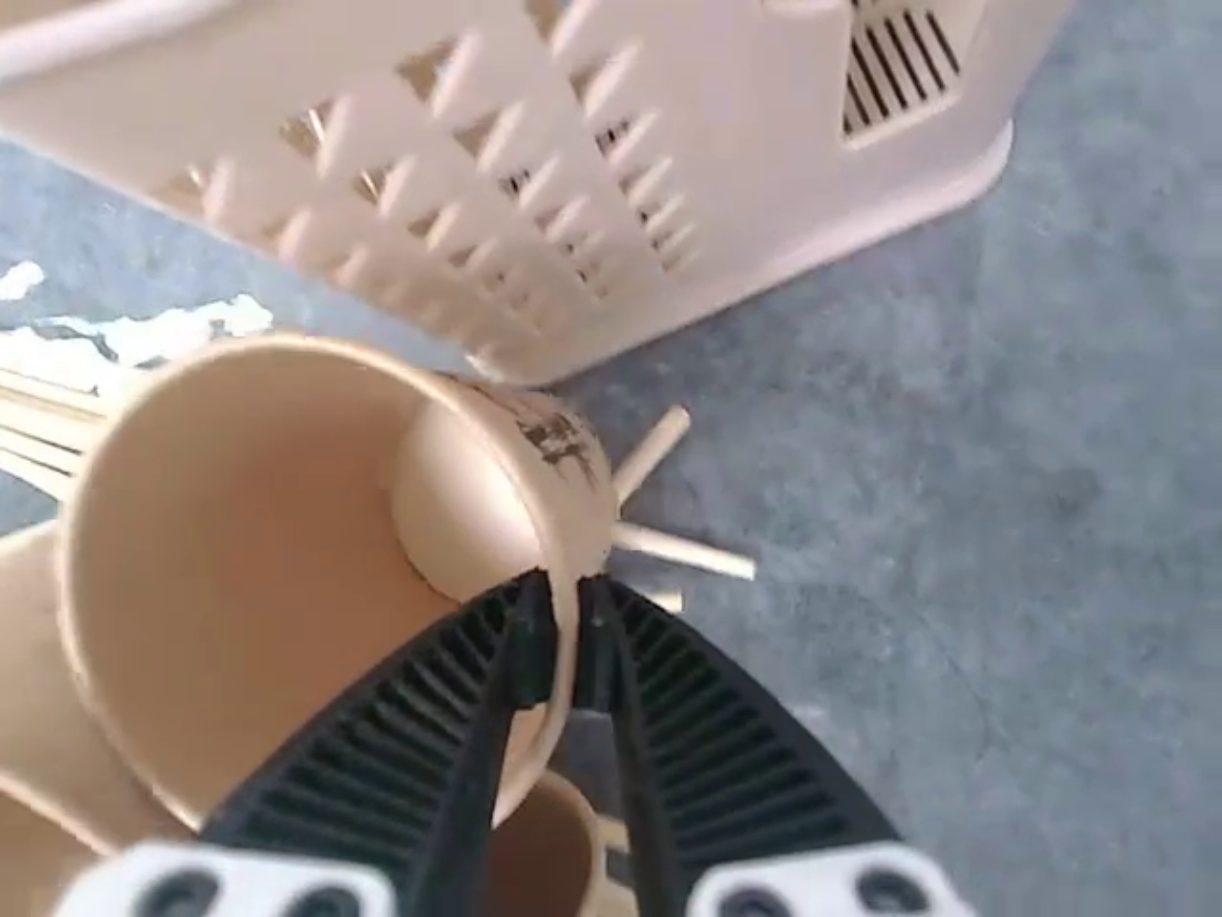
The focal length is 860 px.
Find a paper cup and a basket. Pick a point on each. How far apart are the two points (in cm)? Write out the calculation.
Paper cup: pixel (239, 577), depth ~ 16.7 cm
Basket: pixel (548, 180), depth ~ 13.0 cm
Difference across the image ~ 9.0 cm
Depth difference = 16.7 - 13.0 = 3.7 cm
Straight-line distance = sqrt(difference across the image**2 + depth difference**2) = sqrt(9.0**2 + 3.7**2) = 9.7 cm
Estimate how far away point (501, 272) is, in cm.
15.7
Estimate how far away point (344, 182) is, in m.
0.110
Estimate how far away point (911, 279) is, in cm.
21.3
